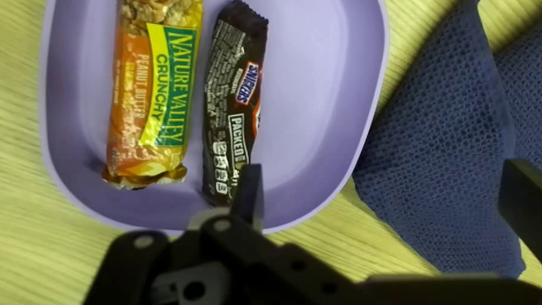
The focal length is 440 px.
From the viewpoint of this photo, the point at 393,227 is 32.6 centimetres away.
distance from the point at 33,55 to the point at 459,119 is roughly 25.7 centimetres
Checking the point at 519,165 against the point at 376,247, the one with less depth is the point at 519,165.
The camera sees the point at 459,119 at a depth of 28.8 centimetres.
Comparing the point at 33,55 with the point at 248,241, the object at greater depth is the point at 33,55.
